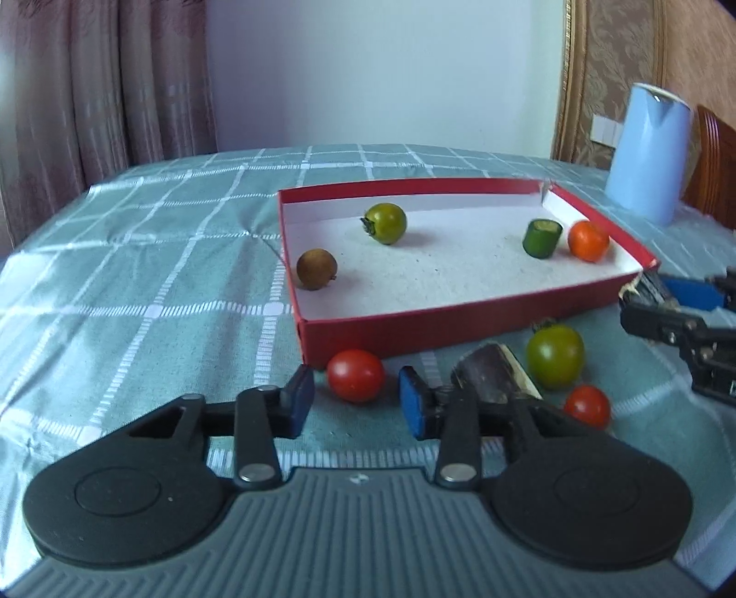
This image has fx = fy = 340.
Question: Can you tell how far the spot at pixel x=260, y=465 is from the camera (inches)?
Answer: About 2.5 in

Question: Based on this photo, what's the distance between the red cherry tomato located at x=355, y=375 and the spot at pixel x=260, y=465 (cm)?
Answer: About 8.8 cm

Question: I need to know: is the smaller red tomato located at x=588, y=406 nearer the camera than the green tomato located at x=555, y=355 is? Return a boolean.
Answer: True

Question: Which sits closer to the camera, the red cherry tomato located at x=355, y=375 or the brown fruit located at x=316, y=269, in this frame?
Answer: The red cherry tomato

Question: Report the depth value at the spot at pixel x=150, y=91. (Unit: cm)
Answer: About 73.2 cm

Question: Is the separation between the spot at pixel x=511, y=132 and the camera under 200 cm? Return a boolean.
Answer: True

